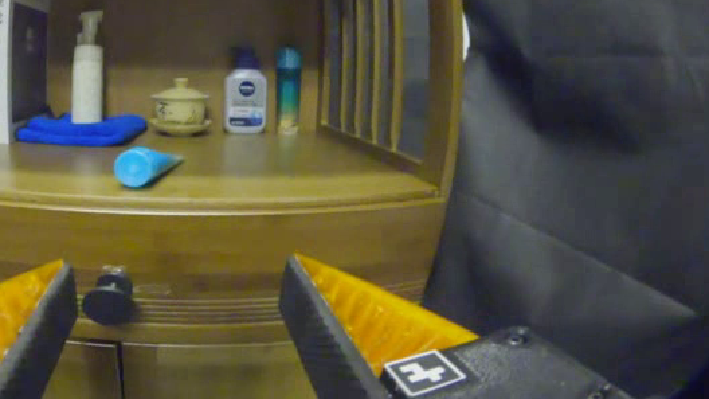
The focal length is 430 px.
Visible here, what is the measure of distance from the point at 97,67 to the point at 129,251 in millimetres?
366

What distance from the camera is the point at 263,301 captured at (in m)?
0.339

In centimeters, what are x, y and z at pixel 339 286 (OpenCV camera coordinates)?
(-0.3, 3.3, 14.2)

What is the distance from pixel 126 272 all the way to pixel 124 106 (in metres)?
0.381

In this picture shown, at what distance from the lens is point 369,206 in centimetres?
34.7

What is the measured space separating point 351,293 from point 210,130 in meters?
0.530

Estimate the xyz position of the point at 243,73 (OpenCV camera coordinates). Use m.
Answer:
(-0.152, -0.202, 0.565)

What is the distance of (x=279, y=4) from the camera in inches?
22.87

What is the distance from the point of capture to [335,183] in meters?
0.376

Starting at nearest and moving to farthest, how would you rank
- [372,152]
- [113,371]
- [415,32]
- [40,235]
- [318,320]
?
1. [318,320]
2. [40,235]
3. [113,371]
4. [372,152]
5. [415,32]

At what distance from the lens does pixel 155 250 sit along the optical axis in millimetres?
290

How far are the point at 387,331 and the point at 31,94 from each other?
22.05 inches

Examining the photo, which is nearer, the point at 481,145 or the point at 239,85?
the point at 239,85

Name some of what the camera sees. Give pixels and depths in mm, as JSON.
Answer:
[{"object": "folded blue cloth", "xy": [82, 130], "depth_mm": 419}, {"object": "teal bottle", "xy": [288, 90], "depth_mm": 619}, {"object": "light blue tube", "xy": [144, 165], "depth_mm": 293}, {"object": "white pump bottle", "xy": [87, 70], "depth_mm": 470}, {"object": "countertop", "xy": [247, 171], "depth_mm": 394}, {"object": "drawer", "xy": [138, 258], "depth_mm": 287}]

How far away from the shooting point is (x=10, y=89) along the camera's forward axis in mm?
357

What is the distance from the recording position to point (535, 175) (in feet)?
2.673

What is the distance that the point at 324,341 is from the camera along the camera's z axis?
0.118 m

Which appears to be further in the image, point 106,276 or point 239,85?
point 239,85
